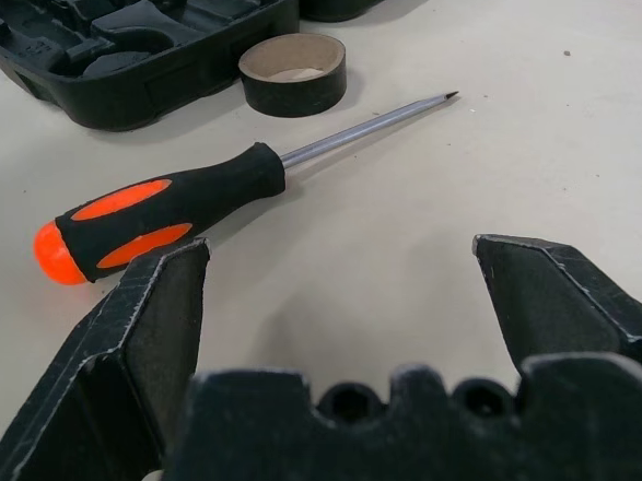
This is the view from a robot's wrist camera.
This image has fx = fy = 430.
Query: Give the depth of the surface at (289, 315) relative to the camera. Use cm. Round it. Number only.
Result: 13
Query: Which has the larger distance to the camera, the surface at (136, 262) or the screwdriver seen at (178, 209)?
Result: screwdriver seen at (178, 209)
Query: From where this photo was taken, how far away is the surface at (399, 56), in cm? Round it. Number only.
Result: 24
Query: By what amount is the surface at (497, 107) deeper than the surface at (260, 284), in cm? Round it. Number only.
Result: 6
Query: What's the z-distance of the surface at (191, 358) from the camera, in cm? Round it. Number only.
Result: 8
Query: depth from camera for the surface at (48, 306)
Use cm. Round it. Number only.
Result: 14
